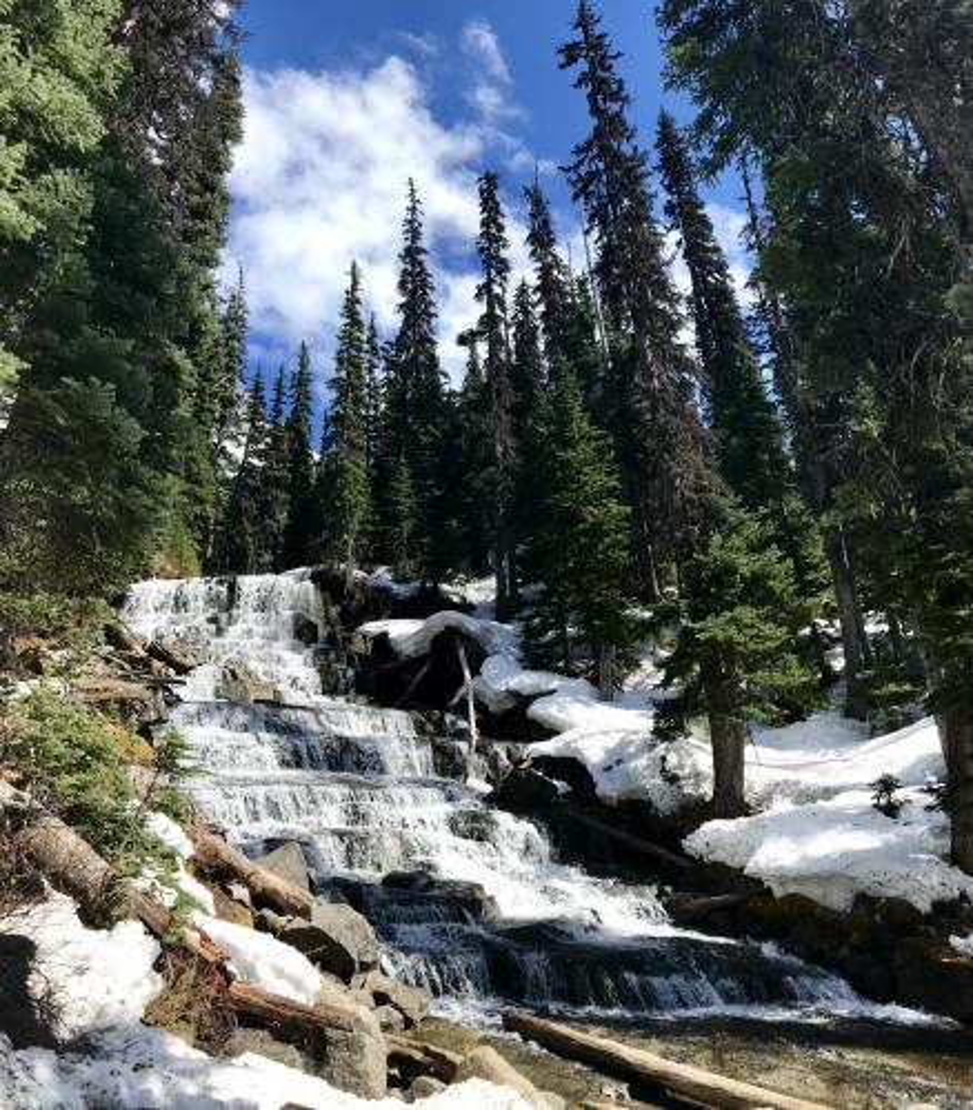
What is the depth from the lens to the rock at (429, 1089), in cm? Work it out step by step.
Edges: (409, 1098), (446, 1085)
Physical size across the view ≈ 34.8 cm
Size in the image = √((446 − 409)² + (1098 − 1085)²) = 39 px
Focal length ≈ 850 px
Depth = focal length × physical size / size in the image = 850 × 34.8 / 39 = 758.5 cm
